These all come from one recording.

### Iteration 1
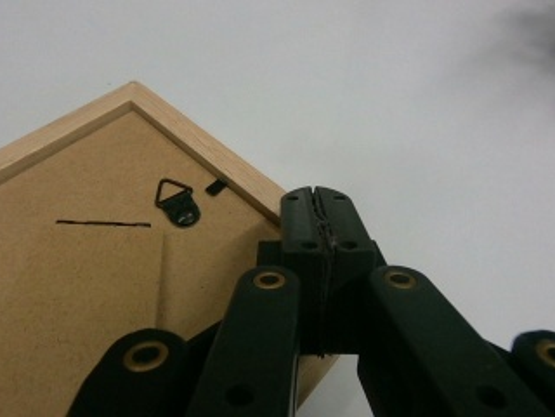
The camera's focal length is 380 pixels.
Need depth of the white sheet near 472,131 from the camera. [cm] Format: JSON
{"result_cm": 18.8}
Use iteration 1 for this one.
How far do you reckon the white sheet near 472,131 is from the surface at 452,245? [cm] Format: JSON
{"result_cm": 7.2}

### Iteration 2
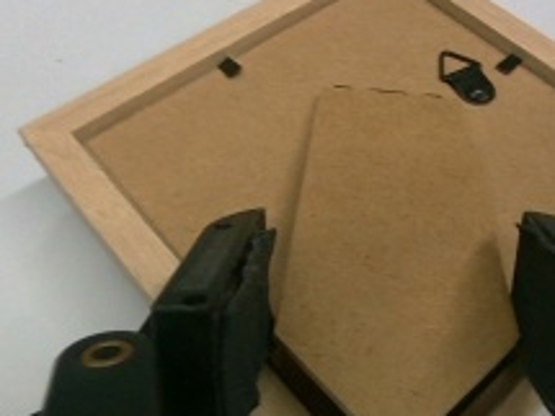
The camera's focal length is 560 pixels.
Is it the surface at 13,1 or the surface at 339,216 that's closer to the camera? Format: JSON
{"result": "surface at 339,216"}
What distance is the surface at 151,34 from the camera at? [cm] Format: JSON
{"result_cm": 20.2}
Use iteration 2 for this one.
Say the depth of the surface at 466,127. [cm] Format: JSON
{"result_cm": 13.0}
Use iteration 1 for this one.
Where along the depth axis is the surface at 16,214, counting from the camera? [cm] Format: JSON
{"result_cm": 13.5}
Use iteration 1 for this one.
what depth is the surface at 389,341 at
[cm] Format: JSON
{"result_cm": 6.4}
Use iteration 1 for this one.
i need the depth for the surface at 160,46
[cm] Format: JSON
{"result_cm": 21.1}
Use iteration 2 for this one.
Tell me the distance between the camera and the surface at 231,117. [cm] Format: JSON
{"result_cm": 14.2}
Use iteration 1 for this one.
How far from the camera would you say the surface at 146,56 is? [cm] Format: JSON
{"result_cm": 20.5}
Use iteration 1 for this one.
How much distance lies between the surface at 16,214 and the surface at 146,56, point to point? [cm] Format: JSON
{"result_cm": 11.3}
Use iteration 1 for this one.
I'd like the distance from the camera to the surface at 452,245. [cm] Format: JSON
{"result_cm": 14.9}
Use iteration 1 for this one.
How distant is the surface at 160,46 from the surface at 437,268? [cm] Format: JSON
{"result_cm": 18.4}
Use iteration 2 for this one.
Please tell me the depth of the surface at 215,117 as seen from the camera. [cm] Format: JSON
{"result_cm": 14.2}
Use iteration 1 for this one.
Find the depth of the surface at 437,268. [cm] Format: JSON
{"result_cm": 14.3}
